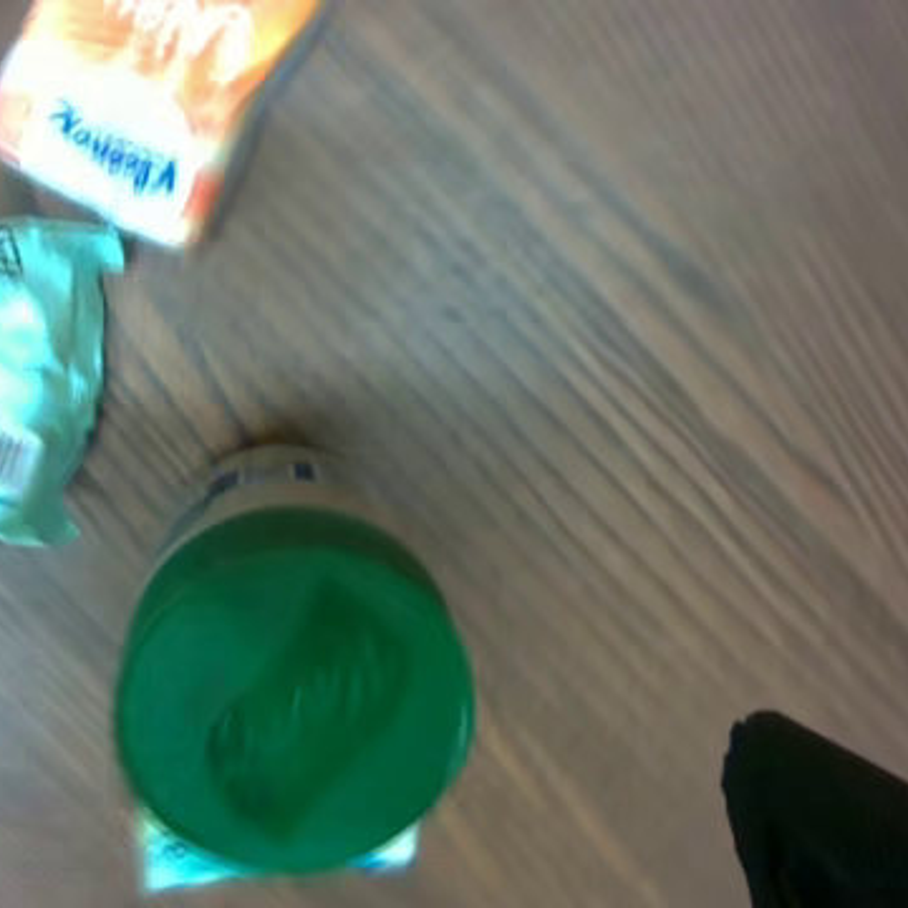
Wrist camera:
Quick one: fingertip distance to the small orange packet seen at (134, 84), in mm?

141

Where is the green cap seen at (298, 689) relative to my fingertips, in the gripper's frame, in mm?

left 7, down 26, forward 41

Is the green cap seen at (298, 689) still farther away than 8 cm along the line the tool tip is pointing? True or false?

False

